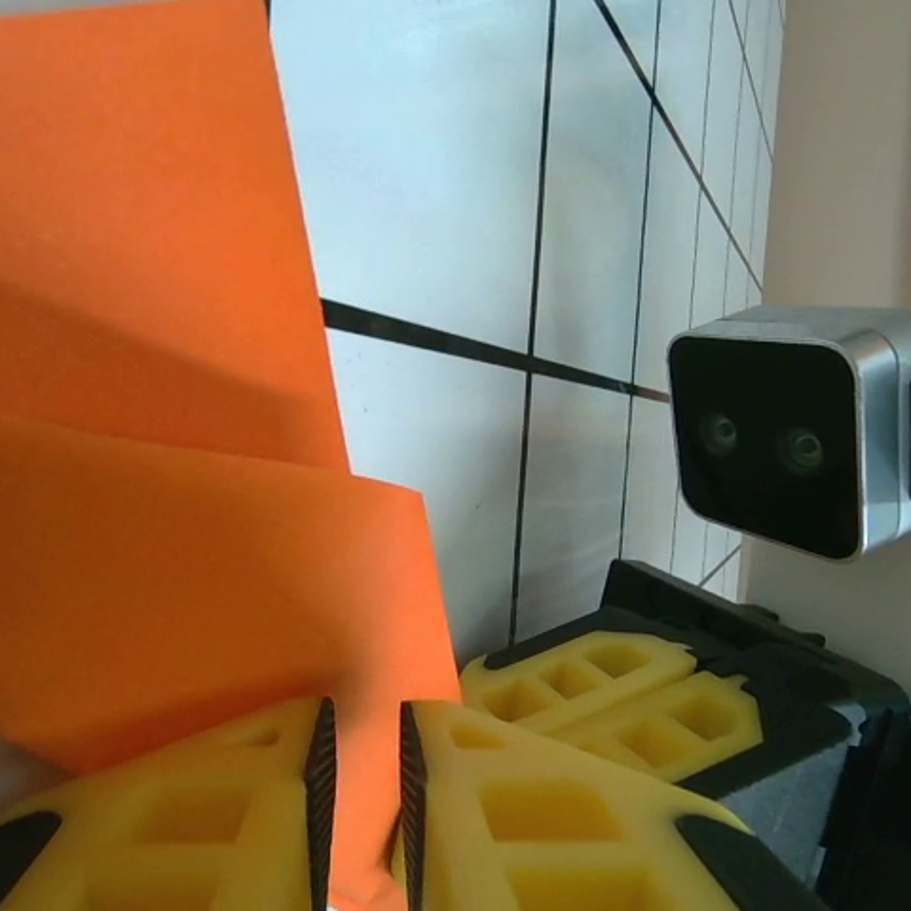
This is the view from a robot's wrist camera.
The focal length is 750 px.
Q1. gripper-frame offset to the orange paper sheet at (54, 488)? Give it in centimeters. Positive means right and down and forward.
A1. (-2.9, -3.9, -0.8)

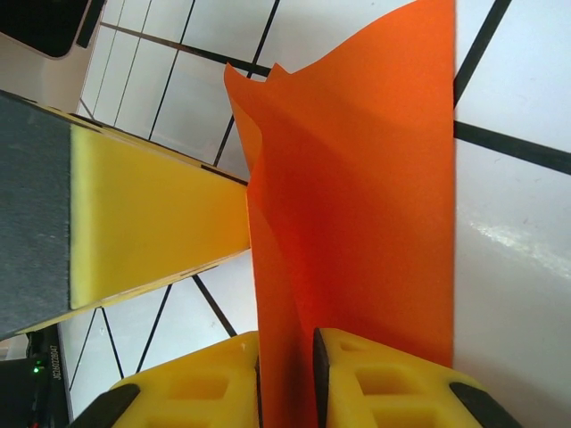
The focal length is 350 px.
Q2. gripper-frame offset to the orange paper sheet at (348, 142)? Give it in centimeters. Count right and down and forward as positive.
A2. (1.7, -4.5, 4.0)

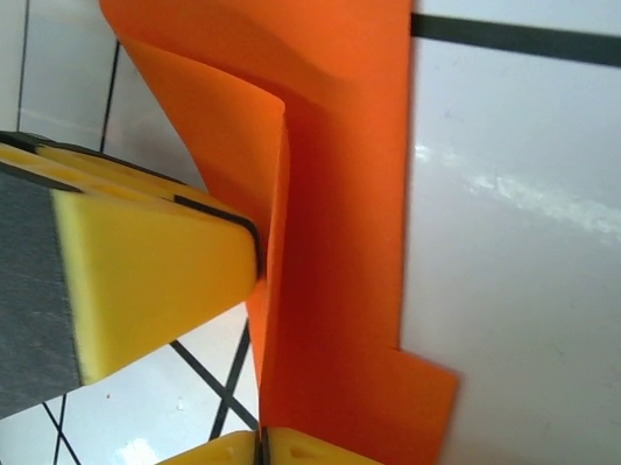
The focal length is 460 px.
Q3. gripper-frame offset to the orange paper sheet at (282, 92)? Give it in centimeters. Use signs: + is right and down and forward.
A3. (0.5, -6.4, 4.8)

